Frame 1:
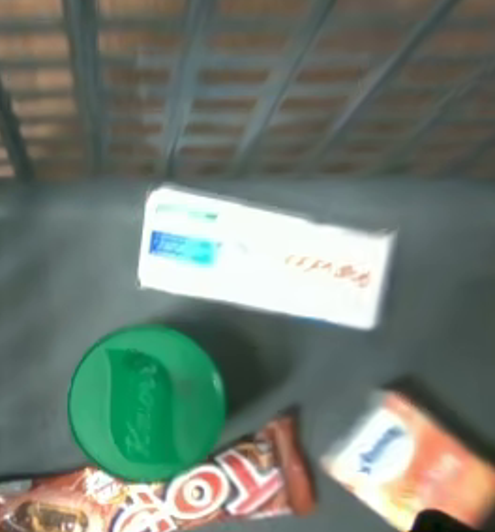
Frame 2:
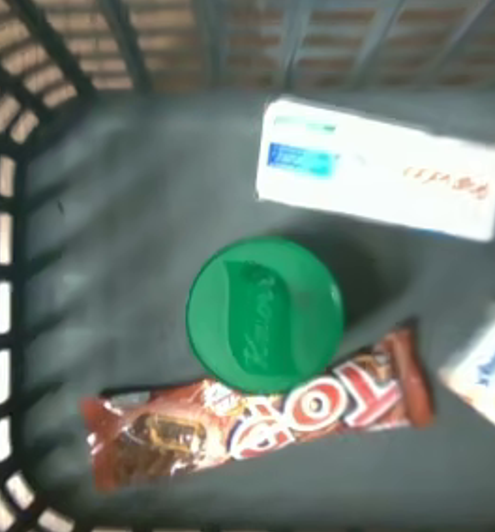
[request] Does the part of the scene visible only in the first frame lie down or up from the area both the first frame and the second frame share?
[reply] Up.
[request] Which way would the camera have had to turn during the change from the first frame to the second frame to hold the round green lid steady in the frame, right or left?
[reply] Right.
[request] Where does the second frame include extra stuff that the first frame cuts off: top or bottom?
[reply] Bottom.
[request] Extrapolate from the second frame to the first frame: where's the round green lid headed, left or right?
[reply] Left.
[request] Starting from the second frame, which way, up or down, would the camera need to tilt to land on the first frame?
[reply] Up.
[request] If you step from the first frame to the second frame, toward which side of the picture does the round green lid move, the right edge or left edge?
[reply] Right edge.
